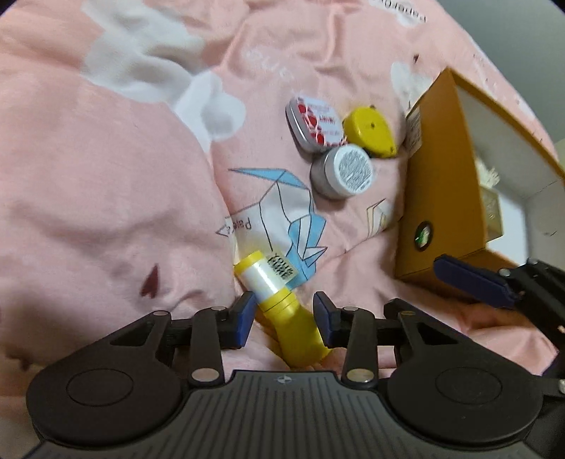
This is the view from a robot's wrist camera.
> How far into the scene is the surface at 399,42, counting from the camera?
267 mm
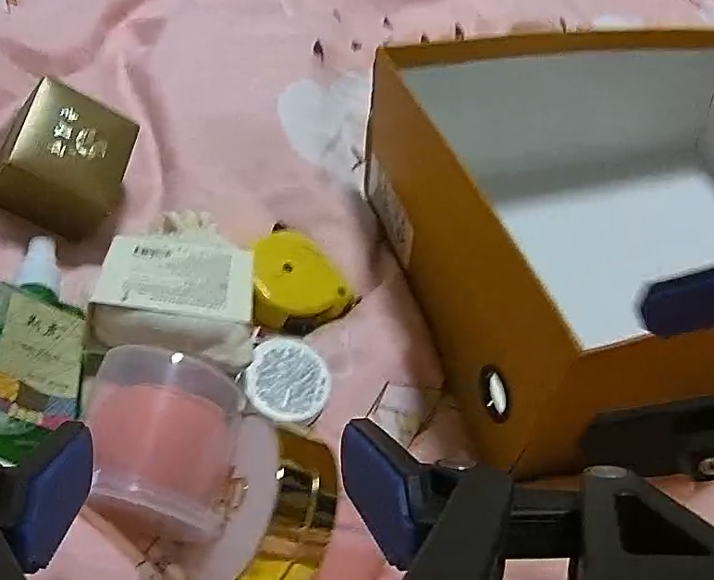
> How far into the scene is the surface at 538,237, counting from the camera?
437 mm
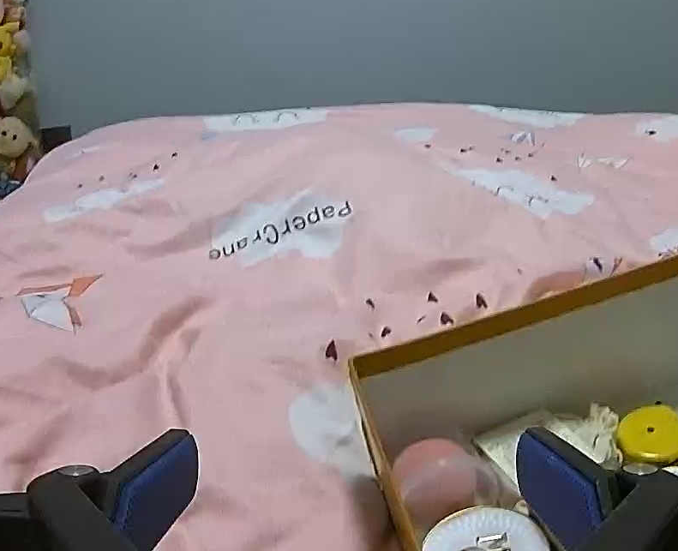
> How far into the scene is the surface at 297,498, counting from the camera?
373 mm
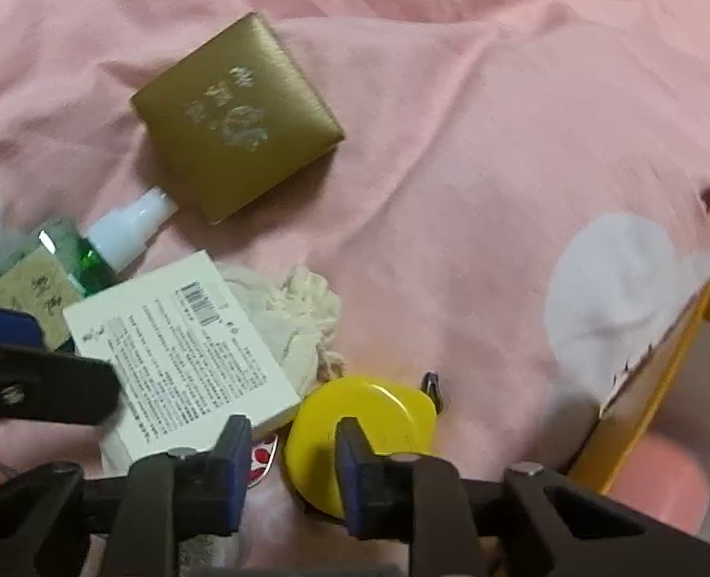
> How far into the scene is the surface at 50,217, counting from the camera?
203 mm
